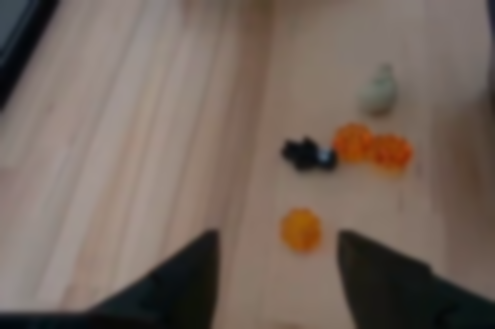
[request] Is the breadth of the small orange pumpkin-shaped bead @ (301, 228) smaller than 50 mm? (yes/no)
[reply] Yes.
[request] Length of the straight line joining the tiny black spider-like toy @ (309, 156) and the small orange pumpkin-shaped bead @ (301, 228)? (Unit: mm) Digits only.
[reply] 47
